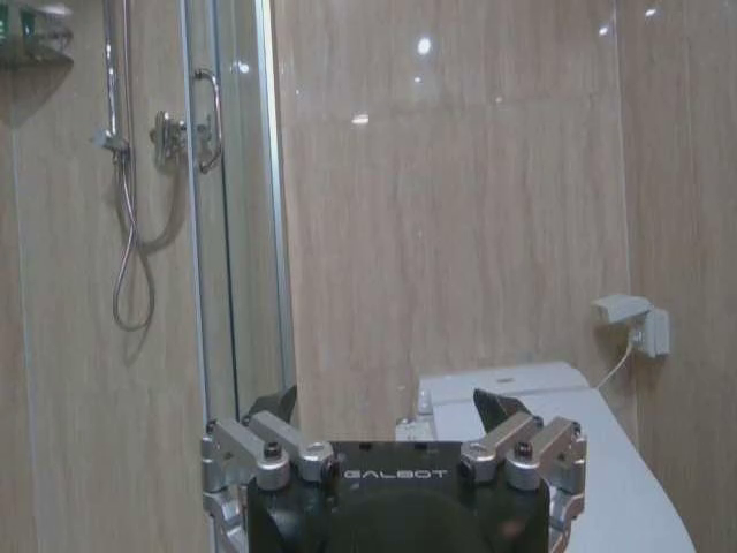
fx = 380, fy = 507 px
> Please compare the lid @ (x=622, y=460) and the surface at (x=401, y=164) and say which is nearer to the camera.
I'd say the lid @ (x=622, y=460).
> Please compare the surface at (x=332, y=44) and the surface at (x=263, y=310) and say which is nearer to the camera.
I'd say the surface at (x=263, y=310).
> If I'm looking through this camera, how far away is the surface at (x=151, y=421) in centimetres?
About 110.1 cm from the camera.
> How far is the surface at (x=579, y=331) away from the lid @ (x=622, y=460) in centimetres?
About 44.9 cm, straight-line.
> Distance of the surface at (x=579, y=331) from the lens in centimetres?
Roughly 107.8 cm from the viewpoint.
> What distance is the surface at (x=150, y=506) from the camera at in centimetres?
It's about 108.7 cm away.
